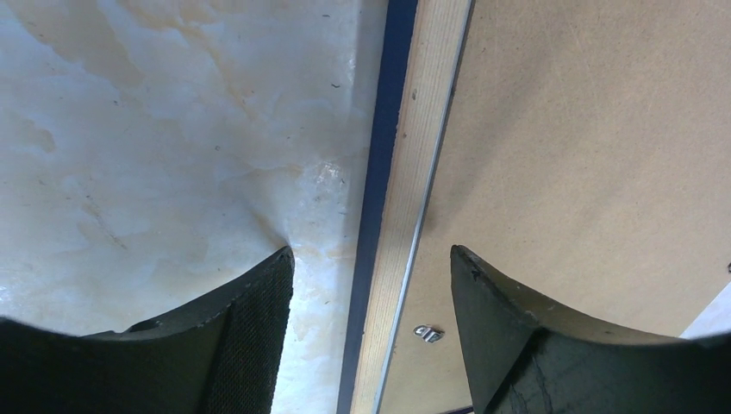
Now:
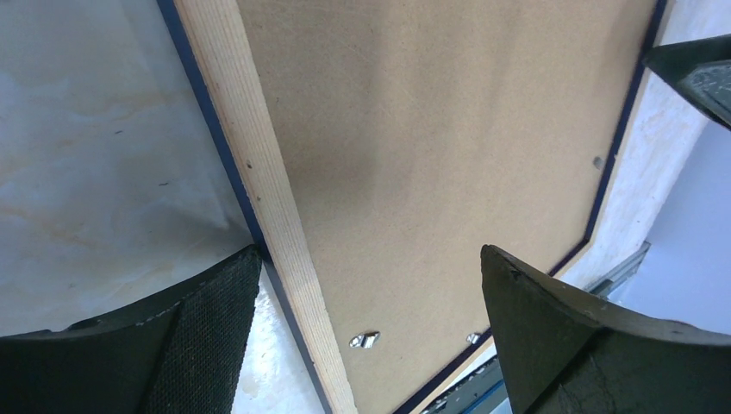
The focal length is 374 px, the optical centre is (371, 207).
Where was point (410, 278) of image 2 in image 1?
hidden
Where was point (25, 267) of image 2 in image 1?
[193, 109]
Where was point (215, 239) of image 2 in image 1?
[350, 163]
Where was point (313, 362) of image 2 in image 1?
[368, 333]
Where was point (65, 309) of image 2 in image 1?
[202, 167]
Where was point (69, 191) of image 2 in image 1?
[262, 52]
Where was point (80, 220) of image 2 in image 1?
[256, 85]
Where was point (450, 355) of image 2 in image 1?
hidden
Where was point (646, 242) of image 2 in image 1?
hidden
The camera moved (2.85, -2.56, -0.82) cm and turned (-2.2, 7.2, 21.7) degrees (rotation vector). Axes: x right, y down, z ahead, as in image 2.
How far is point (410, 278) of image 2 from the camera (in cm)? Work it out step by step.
In image 1: hidden, so can't triangulate
Estimated depth ≈ 22.4 cm
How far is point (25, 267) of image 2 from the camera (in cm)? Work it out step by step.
In image 1: (193, 109)
Lens distortion: small
Corrected for the turn = (193, 109) rotated by (2.2, -7.2, -21.7) degrees = (101, 174)
Shift in y = 174 − 267 = -93 px
Pixels from centre = 174 − 207 = -33 px
Depth = (focal length × move down − pixels from centre × move ahead) ÷ shift = (374 × (-2.56) − (-33) × (-0.82)) ÷ (-93) = (-957.44 − 27.06) ÷ (-93) = -984.5 ÷ (-93) = 10.6 cm
